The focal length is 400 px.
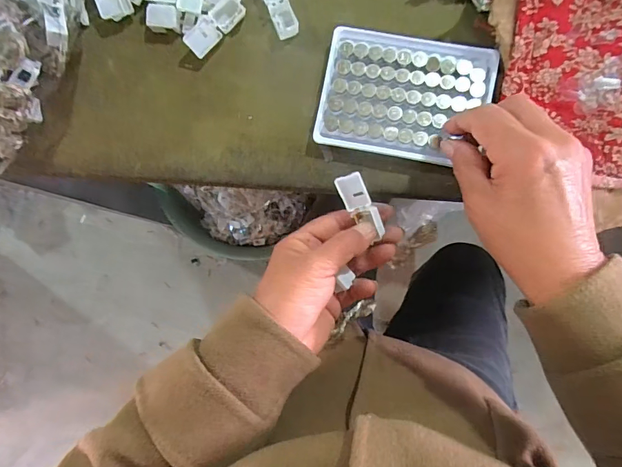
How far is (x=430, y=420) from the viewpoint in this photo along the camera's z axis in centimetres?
29.8

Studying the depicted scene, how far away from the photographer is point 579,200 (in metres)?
0.231

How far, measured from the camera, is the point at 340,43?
0.322m

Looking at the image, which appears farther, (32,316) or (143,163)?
(32,316)

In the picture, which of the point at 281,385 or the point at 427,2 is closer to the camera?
the point at 281,385

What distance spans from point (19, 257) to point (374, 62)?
114.4 cm

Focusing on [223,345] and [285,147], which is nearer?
[223,345]

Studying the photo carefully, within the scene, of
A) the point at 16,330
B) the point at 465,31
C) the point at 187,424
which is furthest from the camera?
the point at 16,330

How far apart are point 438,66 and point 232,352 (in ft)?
0.844

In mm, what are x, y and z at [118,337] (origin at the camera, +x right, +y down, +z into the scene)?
(-510, 280, 1063)

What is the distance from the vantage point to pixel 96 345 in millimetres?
1069

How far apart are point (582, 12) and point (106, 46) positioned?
0.377 m

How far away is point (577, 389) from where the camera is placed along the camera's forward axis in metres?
0.234

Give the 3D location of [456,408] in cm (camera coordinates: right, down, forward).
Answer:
(12.0, 14.4, 31.5)

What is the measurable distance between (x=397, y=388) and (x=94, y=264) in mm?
997

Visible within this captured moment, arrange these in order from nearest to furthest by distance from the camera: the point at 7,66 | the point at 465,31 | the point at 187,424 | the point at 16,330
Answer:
the point at 187,424
the point at 7,66
the point at 465,31
the point at 16,330

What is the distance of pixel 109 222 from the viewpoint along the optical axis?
3.491ft

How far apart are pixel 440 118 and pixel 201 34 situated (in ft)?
0.657

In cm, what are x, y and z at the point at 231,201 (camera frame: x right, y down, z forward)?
(-15.6, -6.1, 79.9)

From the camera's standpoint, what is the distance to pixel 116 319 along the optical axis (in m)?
1.068

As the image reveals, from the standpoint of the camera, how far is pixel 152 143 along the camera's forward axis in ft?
1.124

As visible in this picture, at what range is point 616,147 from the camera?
0.961 feet

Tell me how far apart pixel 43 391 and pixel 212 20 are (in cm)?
113.2
